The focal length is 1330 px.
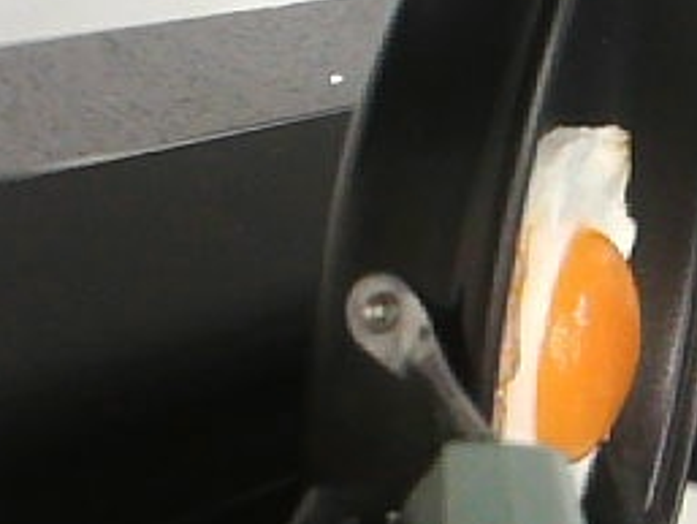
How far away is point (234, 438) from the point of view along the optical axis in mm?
470

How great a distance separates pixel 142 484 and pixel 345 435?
309mm

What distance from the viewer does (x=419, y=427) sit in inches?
5.78

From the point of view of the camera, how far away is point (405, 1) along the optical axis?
0.522ft

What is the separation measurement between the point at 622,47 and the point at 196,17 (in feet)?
1.463

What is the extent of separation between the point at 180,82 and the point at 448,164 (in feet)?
1.721

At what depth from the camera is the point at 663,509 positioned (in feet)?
0.914

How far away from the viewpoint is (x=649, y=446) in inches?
11.01

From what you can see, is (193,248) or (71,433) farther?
(193,248)

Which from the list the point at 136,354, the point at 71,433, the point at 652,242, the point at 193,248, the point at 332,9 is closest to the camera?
the point at 652,242

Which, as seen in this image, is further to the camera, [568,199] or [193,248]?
[193,248]

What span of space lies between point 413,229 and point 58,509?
315 millimetres

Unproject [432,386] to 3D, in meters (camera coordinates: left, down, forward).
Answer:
(-0.009, 0.014, 0.145)

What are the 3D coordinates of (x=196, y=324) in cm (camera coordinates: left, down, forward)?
(5.8, 2.4, 51.8)

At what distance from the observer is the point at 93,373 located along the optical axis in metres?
0.490

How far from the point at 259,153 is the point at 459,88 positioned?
47.2cm

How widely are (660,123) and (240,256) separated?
30.7cm

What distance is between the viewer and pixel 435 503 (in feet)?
0.341

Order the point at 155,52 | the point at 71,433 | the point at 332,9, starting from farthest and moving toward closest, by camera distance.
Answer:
the point at 332,9 > the point at 155,52 > the point at 71,433

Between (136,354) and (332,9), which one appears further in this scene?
(332,9)

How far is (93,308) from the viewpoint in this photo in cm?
52.0

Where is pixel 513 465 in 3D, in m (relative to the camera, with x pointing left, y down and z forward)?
(-0.013, 0.016, 0.103)

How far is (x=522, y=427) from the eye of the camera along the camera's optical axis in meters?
0.199
